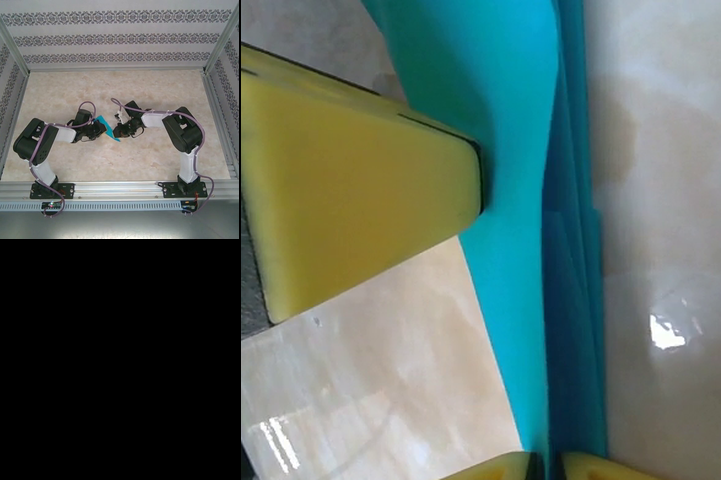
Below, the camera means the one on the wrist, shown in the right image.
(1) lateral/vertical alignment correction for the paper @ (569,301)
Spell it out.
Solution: Zero centimetres to the right, four centimetres up.
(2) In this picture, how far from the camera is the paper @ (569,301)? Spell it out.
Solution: Eight centimetres.
